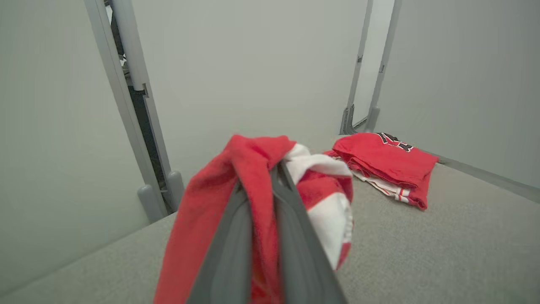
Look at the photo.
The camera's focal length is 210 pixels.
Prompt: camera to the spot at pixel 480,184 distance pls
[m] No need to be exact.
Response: 0.41 m.

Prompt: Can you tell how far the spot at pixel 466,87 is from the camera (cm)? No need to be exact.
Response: 73 cm.

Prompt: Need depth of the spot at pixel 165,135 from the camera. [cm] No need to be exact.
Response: 55 cm.

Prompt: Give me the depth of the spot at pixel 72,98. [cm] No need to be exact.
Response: 39 cm.

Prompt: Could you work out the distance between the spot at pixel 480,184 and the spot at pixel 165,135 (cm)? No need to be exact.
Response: 75 cm.

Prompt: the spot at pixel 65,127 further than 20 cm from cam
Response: Yes.

